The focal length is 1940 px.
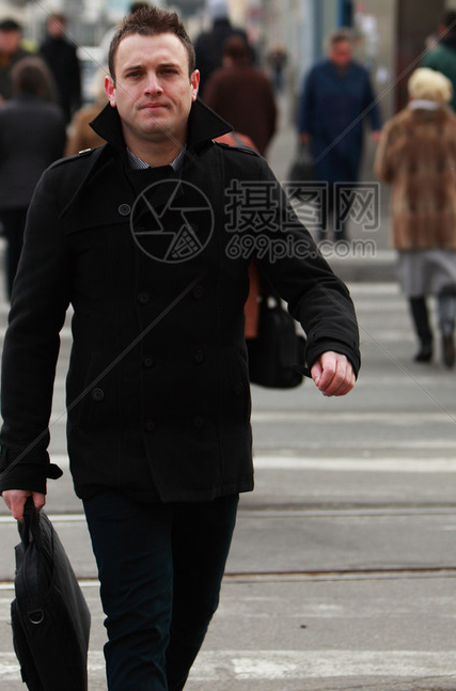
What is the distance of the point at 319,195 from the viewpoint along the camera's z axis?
5956 millimetres

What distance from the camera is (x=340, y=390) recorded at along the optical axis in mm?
4038

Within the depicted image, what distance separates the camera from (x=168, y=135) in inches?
163

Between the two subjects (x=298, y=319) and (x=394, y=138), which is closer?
(x=298, y=319)

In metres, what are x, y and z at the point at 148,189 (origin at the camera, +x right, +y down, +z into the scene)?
(-0.17, -0.33, 4.12)

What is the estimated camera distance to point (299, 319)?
14.1 feet

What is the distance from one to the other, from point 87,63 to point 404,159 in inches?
495

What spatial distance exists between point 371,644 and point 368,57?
1568 centimetres

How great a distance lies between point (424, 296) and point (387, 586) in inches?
192

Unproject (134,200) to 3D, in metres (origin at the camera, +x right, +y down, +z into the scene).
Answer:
(-0.20, -0.31, 4.11)

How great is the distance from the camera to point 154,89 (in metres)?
4.09

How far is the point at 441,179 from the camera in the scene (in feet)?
35.9

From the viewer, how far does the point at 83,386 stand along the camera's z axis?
411cm

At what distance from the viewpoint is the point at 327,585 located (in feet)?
21.3

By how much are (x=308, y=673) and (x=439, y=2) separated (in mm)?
16466

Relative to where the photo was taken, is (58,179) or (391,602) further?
(391,602)

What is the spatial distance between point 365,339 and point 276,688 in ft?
23.8

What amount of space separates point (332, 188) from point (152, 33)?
1.84 m

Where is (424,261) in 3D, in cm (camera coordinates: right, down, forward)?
(112, -48, 1102)

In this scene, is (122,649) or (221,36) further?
(221,36)

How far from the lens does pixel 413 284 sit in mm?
11049

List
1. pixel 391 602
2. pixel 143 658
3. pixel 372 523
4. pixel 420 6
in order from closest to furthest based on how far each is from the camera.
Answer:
pixel 143 658 < pixel 391 602 < pixel 372 523 < pixel 420 6

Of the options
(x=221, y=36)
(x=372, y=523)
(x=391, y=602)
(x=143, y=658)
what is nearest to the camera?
(x=143, y=658)
